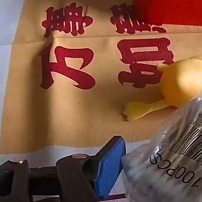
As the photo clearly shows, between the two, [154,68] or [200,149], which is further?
[154,68]

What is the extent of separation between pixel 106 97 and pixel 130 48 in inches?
2.34

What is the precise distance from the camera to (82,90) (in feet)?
0.783

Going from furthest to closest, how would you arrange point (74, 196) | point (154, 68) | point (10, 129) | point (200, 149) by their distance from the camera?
point (154, 68), point (10, 129), point (200, 149), point (74, 196)

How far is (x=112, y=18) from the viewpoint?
29.7cm

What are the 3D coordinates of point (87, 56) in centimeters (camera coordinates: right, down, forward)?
(-1.3, -4.0, 26.0)

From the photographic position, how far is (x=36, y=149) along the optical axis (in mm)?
206

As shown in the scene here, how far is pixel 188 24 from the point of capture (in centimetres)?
28.9

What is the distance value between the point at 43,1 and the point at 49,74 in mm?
121

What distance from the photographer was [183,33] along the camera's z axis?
0.280 meters

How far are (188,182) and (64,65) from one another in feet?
0.516

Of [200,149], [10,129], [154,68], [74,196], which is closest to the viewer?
[74,196]

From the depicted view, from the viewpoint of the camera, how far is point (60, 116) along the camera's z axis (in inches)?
8.63

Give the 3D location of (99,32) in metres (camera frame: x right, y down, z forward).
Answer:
(-0.002, -0.068, 0.283)

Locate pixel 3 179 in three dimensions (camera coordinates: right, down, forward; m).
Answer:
(-0.035, 0.027, 0.091)

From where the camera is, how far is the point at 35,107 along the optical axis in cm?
22.9

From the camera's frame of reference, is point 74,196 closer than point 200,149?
Yes

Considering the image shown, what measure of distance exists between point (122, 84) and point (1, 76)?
11.1 cm

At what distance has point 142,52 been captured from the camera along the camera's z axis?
262mm

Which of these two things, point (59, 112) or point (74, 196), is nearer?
point (74, 196)

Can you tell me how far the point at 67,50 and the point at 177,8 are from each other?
0.119 m

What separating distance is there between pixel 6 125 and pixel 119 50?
123mm

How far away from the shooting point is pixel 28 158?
0.204m
